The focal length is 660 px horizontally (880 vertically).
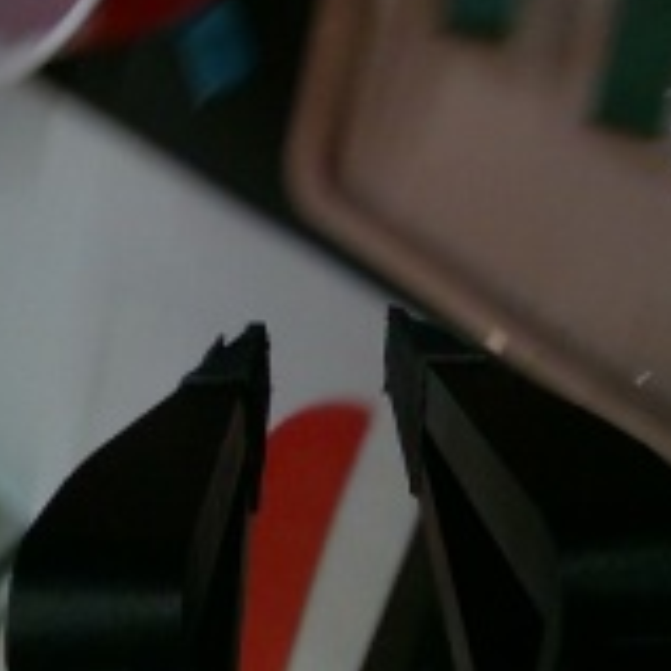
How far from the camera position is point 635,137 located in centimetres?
22.2

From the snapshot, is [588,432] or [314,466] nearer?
[588,432]

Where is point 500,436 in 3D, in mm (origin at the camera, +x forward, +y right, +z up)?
(94, 23, -10)

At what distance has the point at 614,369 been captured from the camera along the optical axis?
23.7cm

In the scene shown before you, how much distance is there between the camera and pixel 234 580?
0.384 ft

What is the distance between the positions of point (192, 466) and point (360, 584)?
8.04 inches

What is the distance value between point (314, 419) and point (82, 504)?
197 millimetres

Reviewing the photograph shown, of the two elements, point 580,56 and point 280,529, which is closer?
point 580,56

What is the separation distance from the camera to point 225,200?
271mm

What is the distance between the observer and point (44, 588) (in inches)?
2.76

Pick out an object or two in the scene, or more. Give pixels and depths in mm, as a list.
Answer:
- pink tray [428, 196]: 245 mm

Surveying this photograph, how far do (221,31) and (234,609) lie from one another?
19.4 centimetres

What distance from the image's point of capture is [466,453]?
10.5cm

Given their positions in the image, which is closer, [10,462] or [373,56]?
[373,56]

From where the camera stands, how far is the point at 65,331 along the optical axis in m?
0.307

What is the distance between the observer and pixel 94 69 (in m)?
0.280

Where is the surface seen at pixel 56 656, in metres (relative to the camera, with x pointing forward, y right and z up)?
(0.070, -0.030, -0.025)
